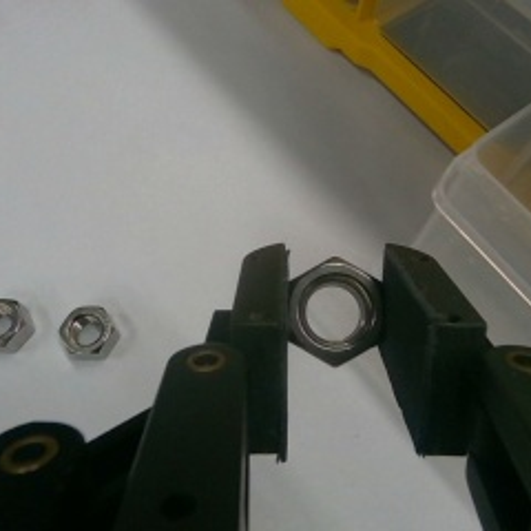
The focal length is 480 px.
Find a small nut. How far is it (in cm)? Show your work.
Location: (1, 321)
Edge pixels: (2, 299), (2, 350)
Size in pixels = 350 - 299 = 51 px
Actual size ≈ 2.2 cm
Distance = focal length * actual size / size in pixels = 480 * 2.2 / 51 = 20.7 cm
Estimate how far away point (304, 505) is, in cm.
19.3
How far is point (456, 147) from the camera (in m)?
0.256
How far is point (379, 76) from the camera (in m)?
0.275
